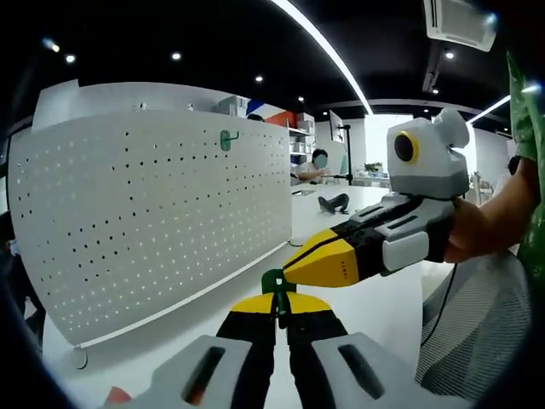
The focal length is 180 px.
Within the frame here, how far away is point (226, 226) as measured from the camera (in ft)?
1.263

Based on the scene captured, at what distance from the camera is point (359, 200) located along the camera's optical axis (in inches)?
45.48

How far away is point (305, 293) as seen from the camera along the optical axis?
34.4 centimetres

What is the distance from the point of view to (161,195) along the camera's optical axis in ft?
0.853

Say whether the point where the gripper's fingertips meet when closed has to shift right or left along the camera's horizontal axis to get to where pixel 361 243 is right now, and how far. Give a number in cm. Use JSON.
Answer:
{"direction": "right", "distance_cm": 5.3}

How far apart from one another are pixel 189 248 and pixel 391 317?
404 millimetres

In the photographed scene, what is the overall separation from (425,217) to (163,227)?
0.348 m

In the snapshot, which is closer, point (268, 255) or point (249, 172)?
point (249, 172)

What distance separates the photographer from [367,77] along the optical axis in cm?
284.8

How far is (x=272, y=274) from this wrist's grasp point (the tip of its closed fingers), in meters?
0.003

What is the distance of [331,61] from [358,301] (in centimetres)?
367.1

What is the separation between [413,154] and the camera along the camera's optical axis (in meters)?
0.105

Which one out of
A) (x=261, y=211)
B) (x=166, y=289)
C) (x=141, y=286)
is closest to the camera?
(x=141, y=286)

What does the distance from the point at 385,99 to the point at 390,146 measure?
5.274m

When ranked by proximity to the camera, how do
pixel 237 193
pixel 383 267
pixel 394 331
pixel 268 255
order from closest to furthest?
pixel 383 267, pixel 394 331, pixel 237 193, pixel 268 255

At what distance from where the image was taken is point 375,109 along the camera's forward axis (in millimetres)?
4344

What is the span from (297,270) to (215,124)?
0.333 m

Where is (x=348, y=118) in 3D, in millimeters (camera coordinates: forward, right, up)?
(4996, 2327, 2943)

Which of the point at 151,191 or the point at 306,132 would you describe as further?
the point at 306,132

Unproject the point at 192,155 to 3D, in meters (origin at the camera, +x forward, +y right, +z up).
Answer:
(0.299, -0.156, 0.099)

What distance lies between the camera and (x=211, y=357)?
4.4cm

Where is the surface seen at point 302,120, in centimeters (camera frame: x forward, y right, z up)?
(470.4, 73.5, 252.6)

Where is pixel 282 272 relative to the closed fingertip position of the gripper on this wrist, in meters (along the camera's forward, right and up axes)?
(0.000, 0.006, 0.005)

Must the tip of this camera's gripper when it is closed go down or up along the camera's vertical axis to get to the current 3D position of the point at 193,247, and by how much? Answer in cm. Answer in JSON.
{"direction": "down", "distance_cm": 2.6}

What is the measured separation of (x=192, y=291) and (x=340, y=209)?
84.6 cm

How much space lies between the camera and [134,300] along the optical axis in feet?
0.708
